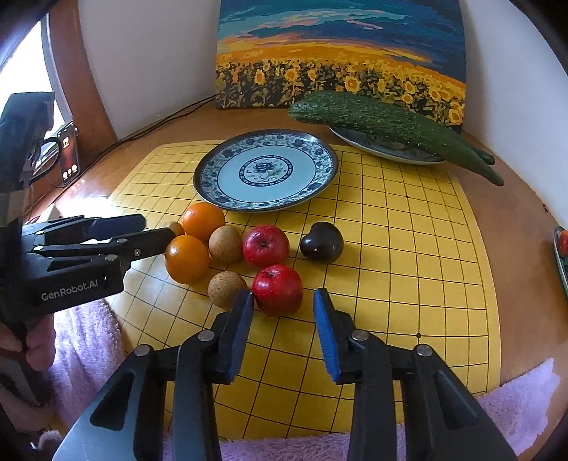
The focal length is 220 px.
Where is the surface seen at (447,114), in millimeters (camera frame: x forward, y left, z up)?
(258, -288, 218)

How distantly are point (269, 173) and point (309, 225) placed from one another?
7.6 centimetres

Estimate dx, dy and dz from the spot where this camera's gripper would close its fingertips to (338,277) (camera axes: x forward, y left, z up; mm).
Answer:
(17, -36, 9)

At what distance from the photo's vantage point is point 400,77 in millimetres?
256

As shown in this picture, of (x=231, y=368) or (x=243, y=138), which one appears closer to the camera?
(x=231, y=368)

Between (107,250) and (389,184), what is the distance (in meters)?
0.244

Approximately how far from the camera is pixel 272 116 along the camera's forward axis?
1.102 ft

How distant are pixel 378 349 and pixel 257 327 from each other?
0.082 metres

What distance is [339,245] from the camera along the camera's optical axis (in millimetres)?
139

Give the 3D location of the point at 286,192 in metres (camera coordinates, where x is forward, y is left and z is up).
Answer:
(0.196, -0.002, 0.042)

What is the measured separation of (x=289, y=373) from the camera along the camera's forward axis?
0.110 metres

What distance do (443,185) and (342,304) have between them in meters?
0.192

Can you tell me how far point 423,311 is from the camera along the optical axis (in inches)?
4.81

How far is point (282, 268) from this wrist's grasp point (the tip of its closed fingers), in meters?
0.021

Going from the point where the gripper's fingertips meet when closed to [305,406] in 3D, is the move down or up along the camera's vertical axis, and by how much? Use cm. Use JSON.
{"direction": "down", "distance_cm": 5.9}

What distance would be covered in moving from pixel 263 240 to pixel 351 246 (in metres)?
0.069

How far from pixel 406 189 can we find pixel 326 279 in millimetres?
136

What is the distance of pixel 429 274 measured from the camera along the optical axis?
13.9 centimetres

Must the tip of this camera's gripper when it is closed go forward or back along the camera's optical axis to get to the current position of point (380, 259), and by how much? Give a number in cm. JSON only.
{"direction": "forward", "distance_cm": 2.2}

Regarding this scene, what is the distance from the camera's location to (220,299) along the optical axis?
4.91 inches

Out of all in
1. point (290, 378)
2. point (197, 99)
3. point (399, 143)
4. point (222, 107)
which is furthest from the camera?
point (197, 99)

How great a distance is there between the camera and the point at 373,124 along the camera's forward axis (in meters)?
0.204

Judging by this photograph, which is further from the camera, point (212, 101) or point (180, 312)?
point (212, 101)

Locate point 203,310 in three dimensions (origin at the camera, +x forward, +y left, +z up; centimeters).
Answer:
(13.7, 5.5, -5.0)

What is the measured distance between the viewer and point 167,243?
145 millimetres

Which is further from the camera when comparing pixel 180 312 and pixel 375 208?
pixel 375 208

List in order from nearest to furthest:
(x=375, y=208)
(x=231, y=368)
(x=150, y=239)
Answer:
1. (x=231, y=368)
2. (x=150, y=239)
3. (x=375, y=208)
